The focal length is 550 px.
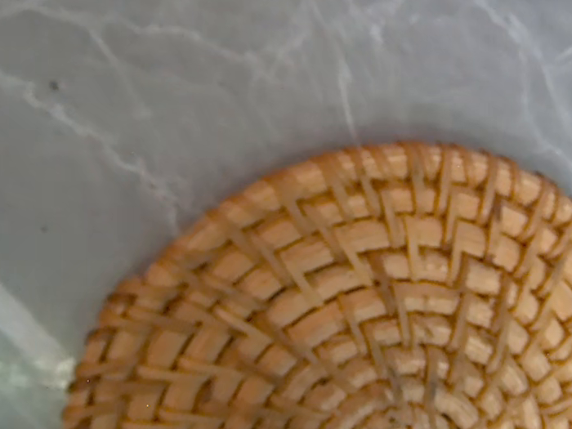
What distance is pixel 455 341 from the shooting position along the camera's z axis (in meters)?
0.087

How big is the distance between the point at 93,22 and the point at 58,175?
0.021 m

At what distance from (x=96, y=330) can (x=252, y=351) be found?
23 mm

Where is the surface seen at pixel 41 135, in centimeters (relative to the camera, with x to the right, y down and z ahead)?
(-3.4, -1.0, 8.4)

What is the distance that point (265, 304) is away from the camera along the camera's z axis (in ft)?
0.278

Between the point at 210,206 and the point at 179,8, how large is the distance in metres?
0.027

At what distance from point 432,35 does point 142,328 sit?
6.1cm

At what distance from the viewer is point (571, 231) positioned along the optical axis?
3.45 inches

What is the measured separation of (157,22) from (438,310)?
5.8cm

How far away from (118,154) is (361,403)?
5.2 centimetres

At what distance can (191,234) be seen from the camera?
0.277 ft

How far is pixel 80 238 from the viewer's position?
86 millimetres

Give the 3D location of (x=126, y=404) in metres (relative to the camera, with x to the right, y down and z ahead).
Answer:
(-0.024, 0.027, 0.085)

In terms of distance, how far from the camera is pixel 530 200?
87 millimetres

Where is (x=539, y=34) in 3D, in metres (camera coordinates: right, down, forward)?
(0.042, -0.027, 0.089)

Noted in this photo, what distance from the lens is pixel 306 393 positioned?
3.42 inches

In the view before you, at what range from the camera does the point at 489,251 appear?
0.086 meters

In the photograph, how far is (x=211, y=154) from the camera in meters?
0.086
